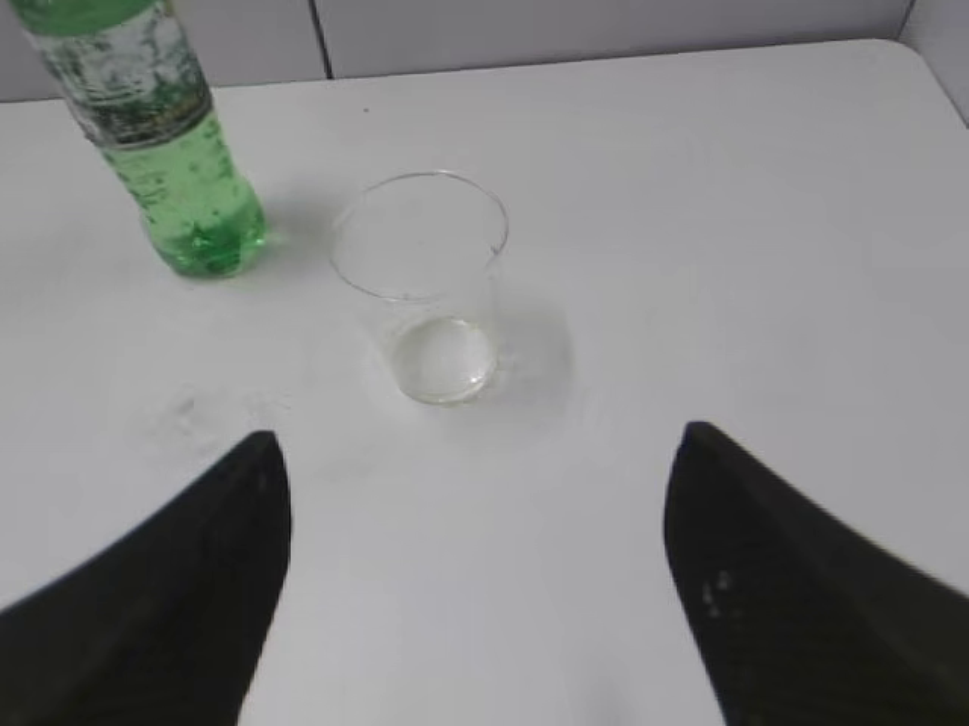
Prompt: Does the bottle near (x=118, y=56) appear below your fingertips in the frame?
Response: No.

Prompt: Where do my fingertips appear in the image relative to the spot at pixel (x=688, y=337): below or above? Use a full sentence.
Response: The fingertips appear below the spot at pixel (x=688, y=337) in the image.

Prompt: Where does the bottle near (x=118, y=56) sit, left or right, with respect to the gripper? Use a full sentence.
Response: Compared with the jaws, the bottle near (x=118, y=56) is off to the left.

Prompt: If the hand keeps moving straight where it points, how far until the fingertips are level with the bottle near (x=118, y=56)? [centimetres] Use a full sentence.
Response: The along-axis distance from the fingertips to the bottle near (x=118, y=56) works out to 22.1 centimetres.

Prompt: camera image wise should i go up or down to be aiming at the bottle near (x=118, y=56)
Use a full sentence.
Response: Going by the hand-eye camera, the hand must shift toward the bottle near (x=118, y=56) up.

